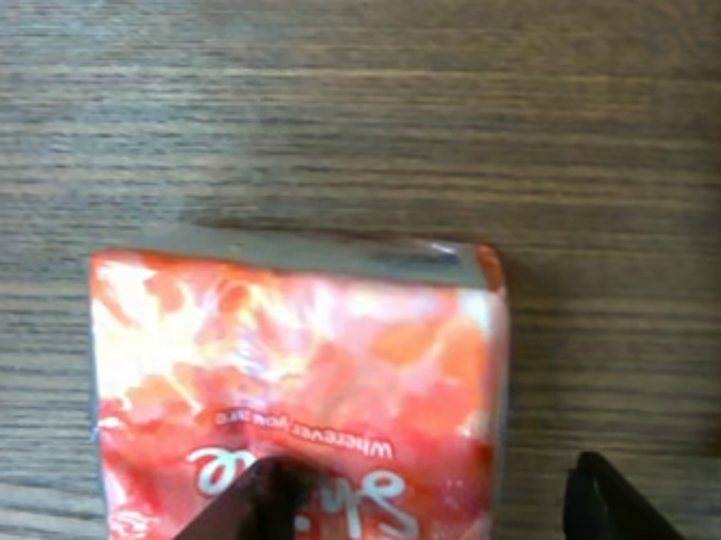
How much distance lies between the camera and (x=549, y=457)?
0.370 ft

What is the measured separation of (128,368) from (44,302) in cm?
3.4

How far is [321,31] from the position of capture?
4.07 inches

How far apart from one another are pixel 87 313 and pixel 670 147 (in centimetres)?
9.6

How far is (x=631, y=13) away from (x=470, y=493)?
2.77 inches

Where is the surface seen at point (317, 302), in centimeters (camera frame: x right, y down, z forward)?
(-0.5, 0.4, 8.8)

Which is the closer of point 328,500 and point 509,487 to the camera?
point 328,500

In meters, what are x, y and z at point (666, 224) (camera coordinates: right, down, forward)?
(0.046, -0.007, 0.101)

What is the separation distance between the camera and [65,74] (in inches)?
4.39

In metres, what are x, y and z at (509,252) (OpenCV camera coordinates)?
(0.023, -0.003, 0.106)

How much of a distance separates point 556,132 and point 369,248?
0.107 feet

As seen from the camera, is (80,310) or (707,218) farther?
(80,310)

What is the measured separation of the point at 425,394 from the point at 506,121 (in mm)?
43

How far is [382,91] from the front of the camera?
10.4 centimetres

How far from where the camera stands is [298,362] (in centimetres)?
9.0

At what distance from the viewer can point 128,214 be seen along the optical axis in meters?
0.12

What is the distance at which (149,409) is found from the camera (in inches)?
3.81

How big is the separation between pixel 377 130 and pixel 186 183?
0.103 feet

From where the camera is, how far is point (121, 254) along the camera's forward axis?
0.309ft

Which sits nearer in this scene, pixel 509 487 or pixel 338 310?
pixel 338 310

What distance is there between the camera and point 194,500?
0.10 meters
